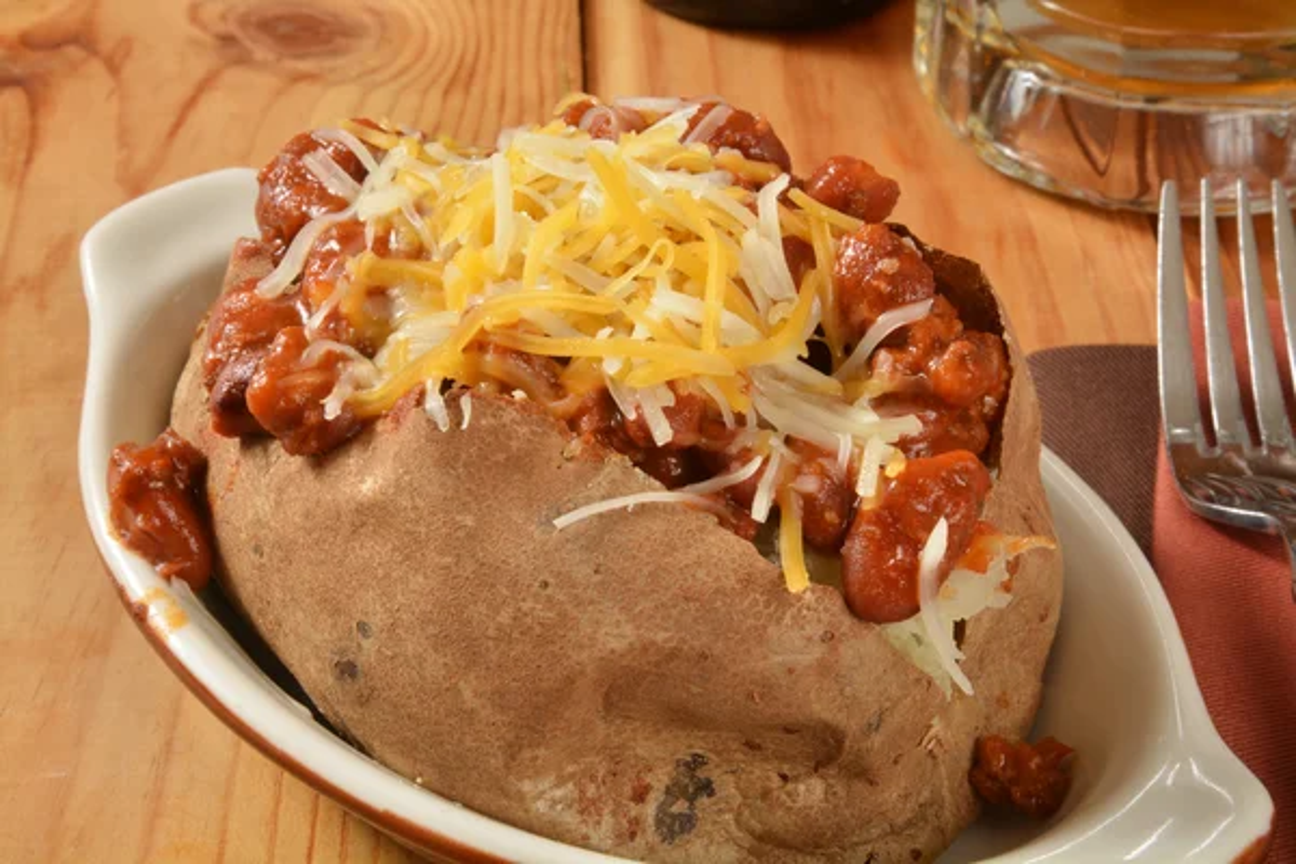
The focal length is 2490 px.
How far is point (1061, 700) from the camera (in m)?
0.298
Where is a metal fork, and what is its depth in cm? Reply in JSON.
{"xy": [1232, 452], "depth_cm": 35.5}
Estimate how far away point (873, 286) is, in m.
0.268
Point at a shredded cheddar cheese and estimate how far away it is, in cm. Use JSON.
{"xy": [603, 284], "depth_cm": 26.1}
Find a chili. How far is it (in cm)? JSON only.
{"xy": [163, 506], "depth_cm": 28.7}
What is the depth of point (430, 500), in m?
0.256
